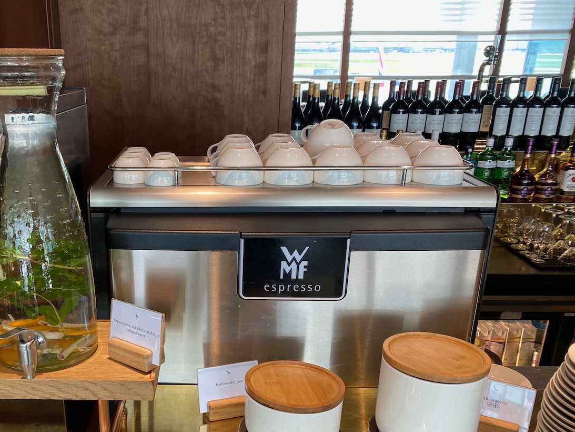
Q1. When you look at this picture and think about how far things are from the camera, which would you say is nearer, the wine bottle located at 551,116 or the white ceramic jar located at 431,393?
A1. white ceramic jar

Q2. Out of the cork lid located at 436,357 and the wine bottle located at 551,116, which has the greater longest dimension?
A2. wine bottle

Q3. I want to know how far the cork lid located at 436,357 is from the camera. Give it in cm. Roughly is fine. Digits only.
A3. 108

